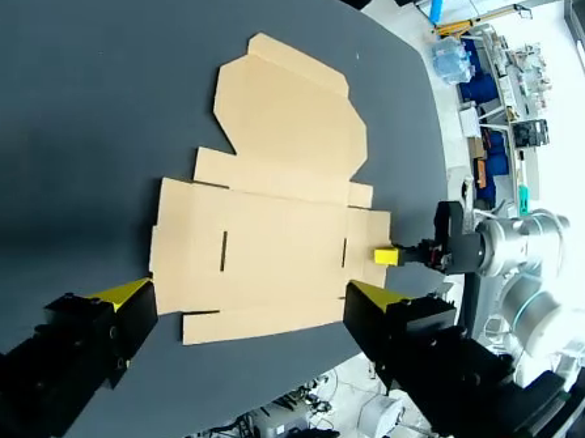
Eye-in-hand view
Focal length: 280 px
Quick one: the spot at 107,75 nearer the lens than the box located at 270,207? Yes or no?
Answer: Yes
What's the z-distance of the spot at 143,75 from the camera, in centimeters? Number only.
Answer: 22.5
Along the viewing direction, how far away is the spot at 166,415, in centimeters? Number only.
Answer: 24.9
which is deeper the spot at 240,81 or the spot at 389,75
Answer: spot at 389,75
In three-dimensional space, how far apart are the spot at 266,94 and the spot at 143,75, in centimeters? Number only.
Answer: 15.3
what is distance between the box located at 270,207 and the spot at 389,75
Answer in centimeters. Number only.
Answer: 42.5
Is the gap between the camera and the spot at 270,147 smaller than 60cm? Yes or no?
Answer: Yes
